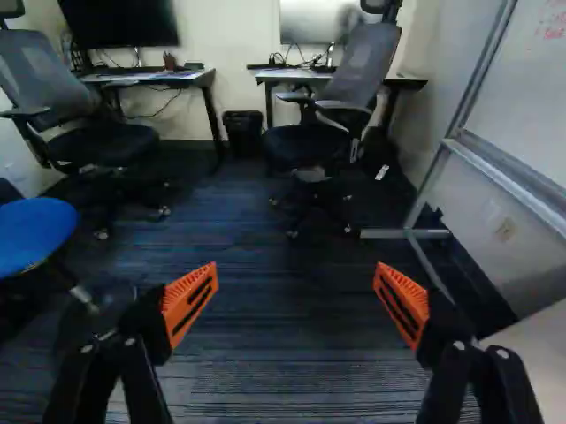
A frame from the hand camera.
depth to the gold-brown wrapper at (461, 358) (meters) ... not in view
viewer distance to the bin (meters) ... 2.0
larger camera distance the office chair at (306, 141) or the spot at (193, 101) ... spot at (193, 101)
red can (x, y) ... not in the image
